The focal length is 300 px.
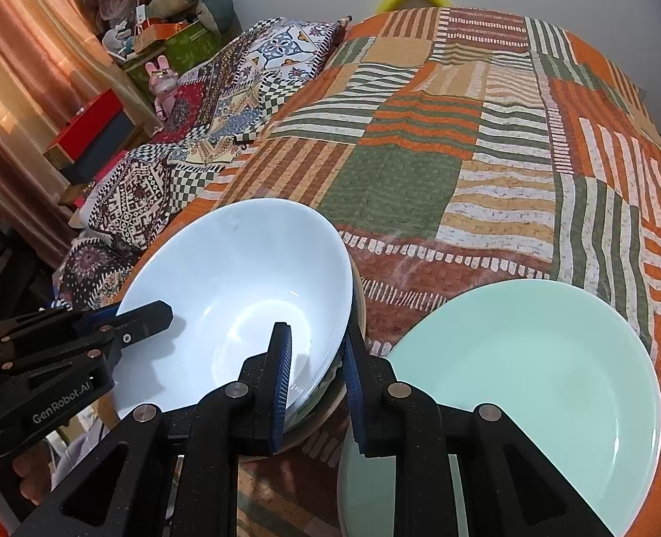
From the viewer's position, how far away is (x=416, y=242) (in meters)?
0.201

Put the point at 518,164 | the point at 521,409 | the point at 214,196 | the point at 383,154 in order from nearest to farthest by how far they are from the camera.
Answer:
the point at 521,409, the point at 518,164, the point at 383,154, the point at 214,196

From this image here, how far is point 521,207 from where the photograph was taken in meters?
0.179

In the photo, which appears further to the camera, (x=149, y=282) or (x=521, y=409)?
(x=149, y=282)

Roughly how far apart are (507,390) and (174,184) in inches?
23.43

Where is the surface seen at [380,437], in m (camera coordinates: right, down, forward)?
(0.013, 0.043, 0.067)

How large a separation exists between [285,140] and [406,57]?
1.095 feet

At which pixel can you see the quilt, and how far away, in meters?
(465, 143), 0.243 meters

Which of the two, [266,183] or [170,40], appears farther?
[170,40]

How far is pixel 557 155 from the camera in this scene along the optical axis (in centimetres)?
20.0

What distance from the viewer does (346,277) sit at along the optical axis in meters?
0.122

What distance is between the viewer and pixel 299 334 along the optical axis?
15.9 cm

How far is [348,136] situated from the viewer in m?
0.293

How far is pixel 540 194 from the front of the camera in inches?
6.98

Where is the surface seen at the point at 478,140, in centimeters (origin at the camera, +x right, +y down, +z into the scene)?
(14.2, -11.9, 24.1)

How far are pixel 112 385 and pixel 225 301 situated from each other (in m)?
0.097

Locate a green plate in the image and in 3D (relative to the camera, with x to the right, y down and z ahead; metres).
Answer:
(528, 366), at (0.108, 0.053, 0.130)

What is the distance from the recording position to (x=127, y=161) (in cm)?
58.2

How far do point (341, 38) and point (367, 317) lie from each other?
26.60 inches
